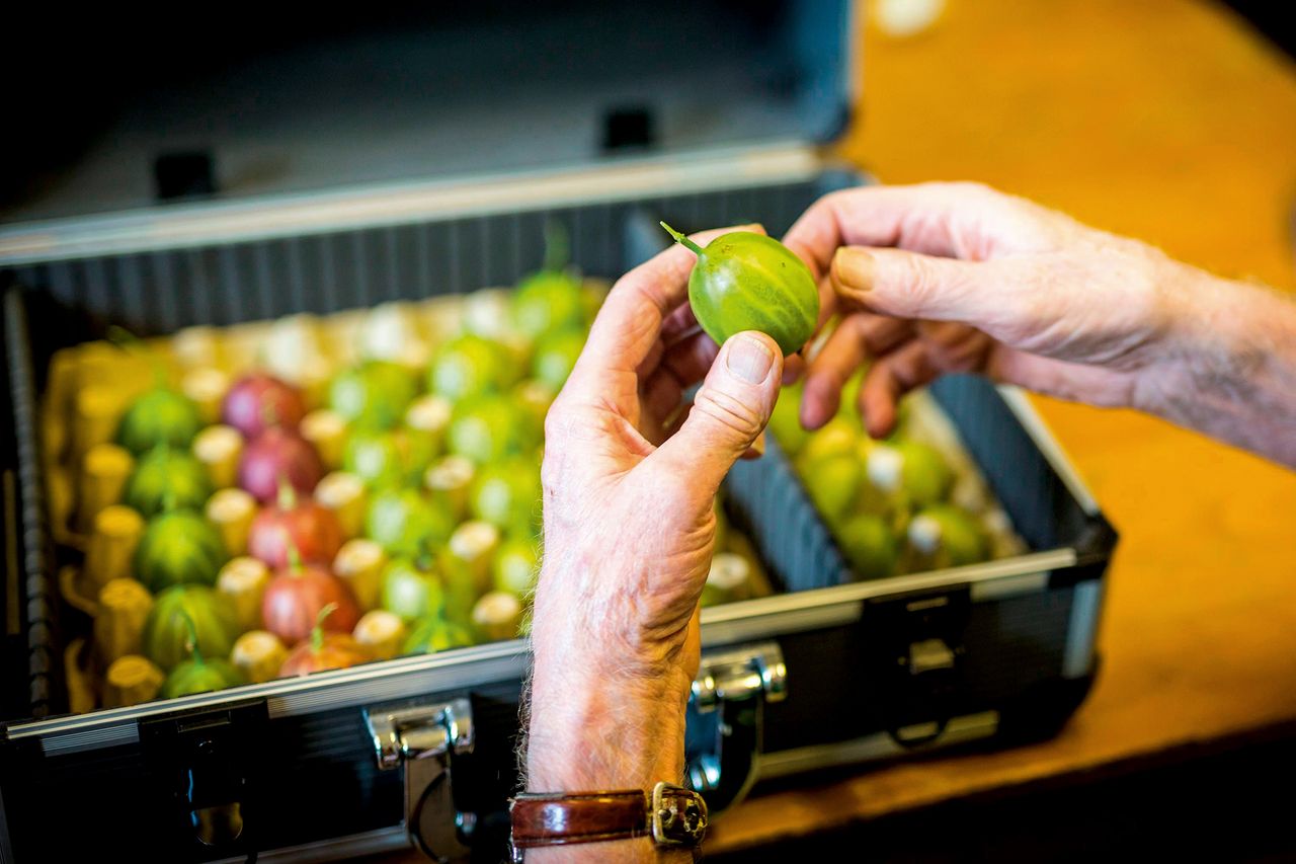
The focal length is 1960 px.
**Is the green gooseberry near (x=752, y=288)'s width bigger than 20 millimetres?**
yes

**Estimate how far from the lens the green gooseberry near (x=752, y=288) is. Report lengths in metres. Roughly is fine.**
I'd estimate 0.68 metres.

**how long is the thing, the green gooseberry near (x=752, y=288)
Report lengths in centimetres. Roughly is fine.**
Maybe 6 centimetres.

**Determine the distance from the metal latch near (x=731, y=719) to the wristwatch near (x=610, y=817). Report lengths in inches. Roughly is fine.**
Approximately 4 inches.

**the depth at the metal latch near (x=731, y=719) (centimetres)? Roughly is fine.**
Estimated at 76 centimetres.

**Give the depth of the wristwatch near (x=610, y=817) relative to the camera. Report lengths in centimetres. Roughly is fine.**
Maybe 66 centimetres.

